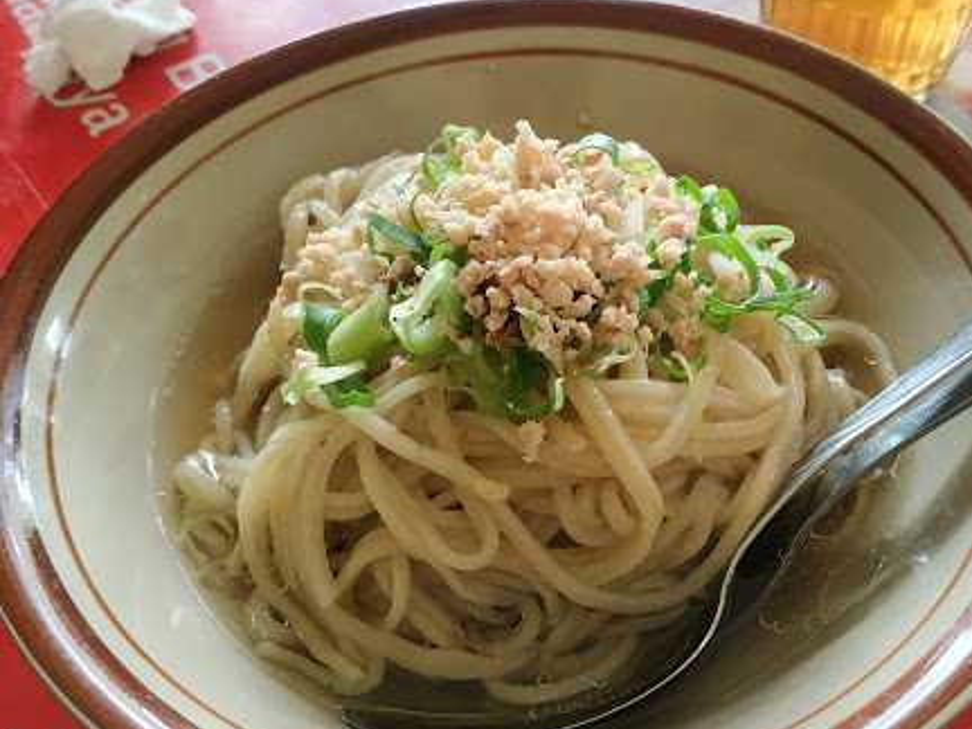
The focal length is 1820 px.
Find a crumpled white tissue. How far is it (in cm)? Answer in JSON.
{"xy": [100, 32], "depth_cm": 44.3}
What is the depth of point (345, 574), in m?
0.335
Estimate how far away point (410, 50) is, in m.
0.373
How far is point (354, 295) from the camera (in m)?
0.335
